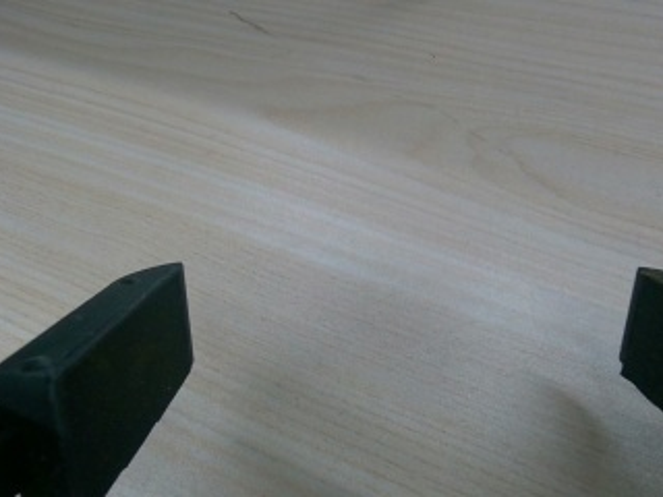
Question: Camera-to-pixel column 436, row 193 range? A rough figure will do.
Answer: Pixel column 436, row 193 sits about 196 millimetres away.

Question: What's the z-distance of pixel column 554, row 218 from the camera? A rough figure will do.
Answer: Approximately 182 millimetres.

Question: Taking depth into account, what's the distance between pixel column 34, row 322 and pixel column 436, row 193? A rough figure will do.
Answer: Straight line: 167 millimetres.

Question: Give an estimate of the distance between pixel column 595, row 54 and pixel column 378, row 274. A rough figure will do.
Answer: Straight line: 195 millimetres.

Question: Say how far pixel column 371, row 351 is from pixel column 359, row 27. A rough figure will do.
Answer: Around 213 millimetres, point to point.

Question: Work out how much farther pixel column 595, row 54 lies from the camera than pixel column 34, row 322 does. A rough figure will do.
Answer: It's 72 millimetres farther away.

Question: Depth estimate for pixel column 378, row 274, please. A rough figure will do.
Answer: Depth: 174 millimetres.

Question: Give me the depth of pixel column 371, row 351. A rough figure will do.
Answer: About 157 millimetres from the camera.

